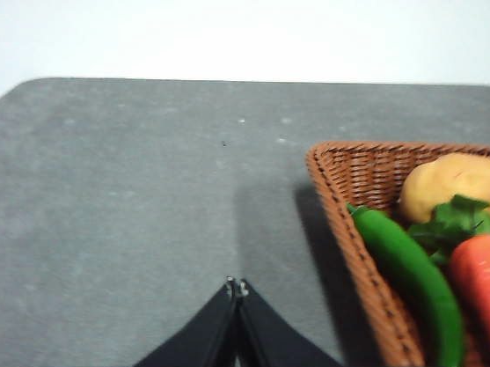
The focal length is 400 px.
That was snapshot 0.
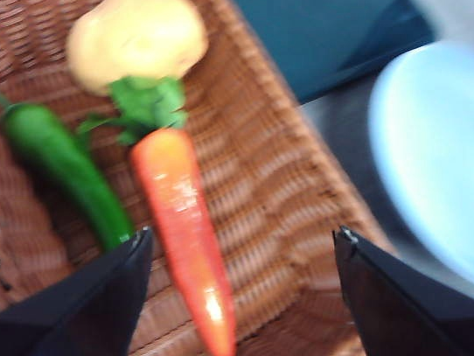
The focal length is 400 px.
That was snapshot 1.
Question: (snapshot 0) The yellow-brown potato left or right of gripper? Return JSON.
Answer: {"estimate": "right"}

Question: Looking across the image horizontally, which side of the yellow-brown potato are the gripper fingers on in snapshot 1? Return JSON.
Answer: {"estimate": "right"}

